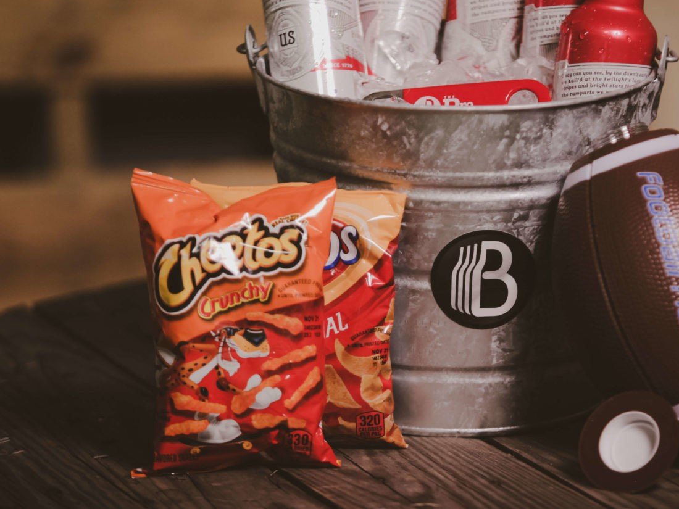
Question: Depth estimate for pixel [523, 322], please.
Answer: Looks like 102.9 cm.

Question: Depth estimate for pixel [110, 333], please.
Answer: Looks like 120.9 cm.

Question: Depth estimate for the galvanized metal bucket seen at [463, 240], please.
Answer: Looks like 100.9 cm.

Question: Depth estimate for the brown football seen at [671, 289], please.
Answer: Looks like 93.7 cm.

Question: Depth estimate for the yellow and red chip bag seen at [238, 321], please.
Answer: Looks like 95.4 cm.

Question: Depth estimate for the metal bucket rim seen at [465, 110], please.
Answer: Looks like 97.6 cm.

